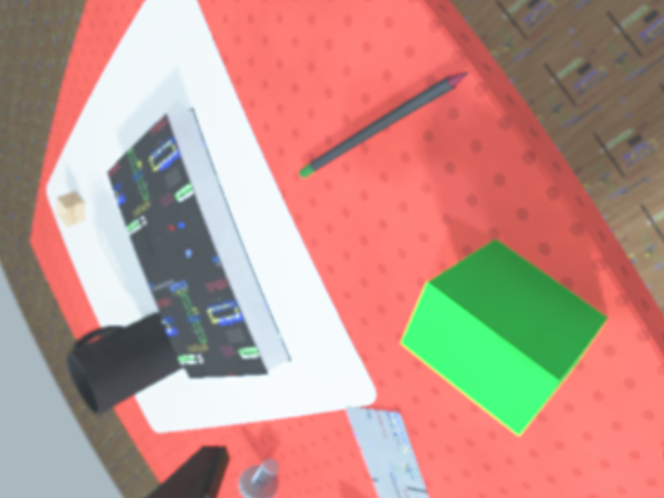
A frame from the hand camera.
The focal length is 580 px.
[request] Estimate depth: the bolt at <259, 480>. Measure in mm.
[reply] The bolt at <259, 480> sits about 506 mm away.
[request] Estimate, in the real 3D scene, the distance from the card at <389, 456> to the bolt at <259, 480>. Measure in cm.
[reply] 16.4 cm or so.
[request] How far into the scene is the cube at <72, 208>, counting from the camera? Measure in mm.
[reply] Roughly 634 mm.
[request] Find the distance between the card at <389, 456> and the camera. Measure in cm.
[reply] Roughly 40.0 cm.
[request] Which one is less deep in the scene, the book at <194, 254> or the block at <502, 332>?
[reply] Pretty sure it's the block.
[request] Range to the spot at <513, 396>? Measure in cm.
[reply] Roughly 23.1 cm from the viewpoint.
